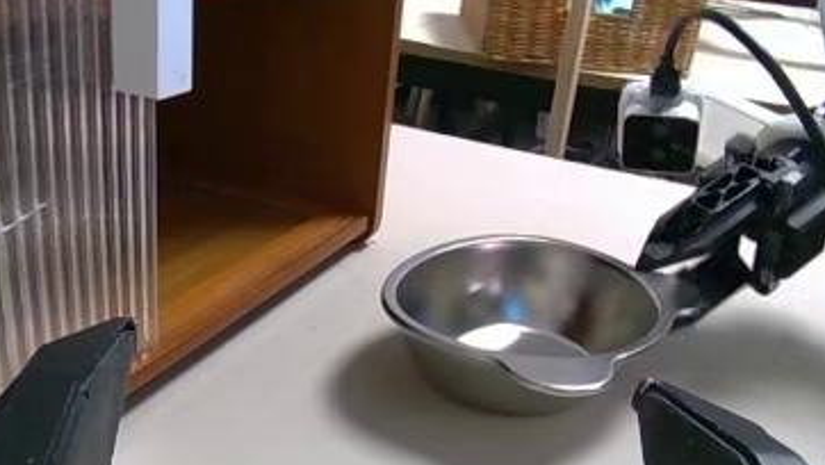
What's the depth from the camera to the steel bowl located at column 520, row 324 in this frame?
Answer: 44.0 cm.
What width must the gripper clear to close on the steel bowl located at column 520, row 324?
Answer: 11.4 cm.
